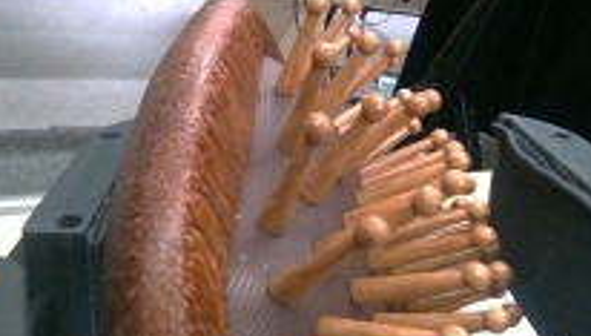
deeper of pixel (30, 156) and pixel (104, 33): pixel (104, 33)
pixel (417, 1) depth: 1.7 m
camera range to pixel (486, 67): 1.4 m
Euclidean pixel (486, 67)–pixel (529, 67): 0.1 m
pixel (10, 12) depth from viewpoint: 1.7 m
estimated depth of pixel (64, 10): 1.8 m
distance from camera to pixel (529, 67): 1.4 m
